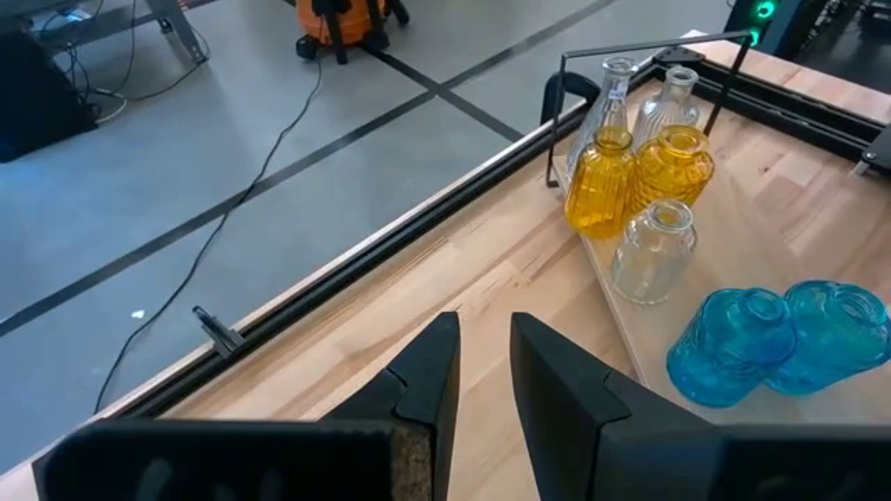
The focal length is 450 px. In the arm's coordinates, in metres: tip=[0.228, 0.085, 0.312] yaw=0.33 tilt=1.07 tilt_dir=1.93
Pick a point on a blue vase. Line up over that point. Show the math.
Blue vase: pixel (734, 345)
Spot straight below the gripper: below the image
Offset right in the image ≈ 0.173 m
Offset up in the image ≈ 0.096 m
Image right, in the arm's axes = (cos(yaw), sin(yaw)) = (cos(0.33), sin(0.33)) = (0.946, 0.324)
Image up, in the arm's axes = (-sin(yaw), cos(yaw)) = (-0.324, 0.946)
Move = offset right · image right + offset up · image up = 0.173 · (0.946, 0.324) + 0.096 · (-0.324, 0.946) = (0.133, 0.147) m
New position = tip + move = (0.228, 0.085) + (0.133, 0.147) = (0.361, 0.232) m
Length of the move = √(0.133² + 0.147²) = 0.198 m
Lined up to begin with (within 0.02 m)? 0.198 ≥ 0.02, so no
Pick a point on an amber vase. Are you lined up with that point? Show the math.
Amber vase: pixel (675, 164)
Spot straight below the gripper: below the image
Offset right in the image ≈ 0.191 m
Offset up in the image ≈ 0.281 m
Image right, in the arm's axes = (cos(yaw), sin(yaw)) = (cos(0.33), sin(0.33)) = (0.946, 0.324)
Image up, in the arm's axes = (-sin(yaw), cos(yaw)) = (-0.324, 0.946)
Move = offset right · image right + offset up · image up = 0.191 · (0.946, 0.324) + 0.281 · (-0.324, 0.946) = (0.090, 0.328) m
New position = tip + move = (0.228, 0.085) + (0.090, 0.328) = (0.318, 0.413) m
Length of the move = √(0.090² + 0.328²) = 0.340 m
Lined up (within 0.02 m)? 0.340 ≥ 0.02, so no
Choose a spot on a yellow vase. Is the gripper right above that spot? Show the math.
Yellow vase: pixel (604, 169)
Spot straight below the gripper: below the image
Offset right in the image ≈ 0.127 m
Offset up in the image ≈ 0.283 m
Image right, in the arm's axes = (cos(yaw), sin(yaw)) = (cos(0.33), sin(0.33)) = (0.946, 0.324)
Image up, in the arm's axes = (-sin(yaw), cos(yaw)) = (-0.324, 0.946)
Move = offset right · image right + offset up · image up = 0.127 · (0.946, 0.324) + 0.283 · (-0.324, 0.946) = (0.028, 0.309) m
New position = tip + move = (0.228, 0.085) + (0.028, 0.309) = (0.256, 0.394) m
Length of the move = √(0.028² + 0.309²) = 0.310 m
Lined up (within 0.02 m)? 0.310 ≥ 0.02, so no
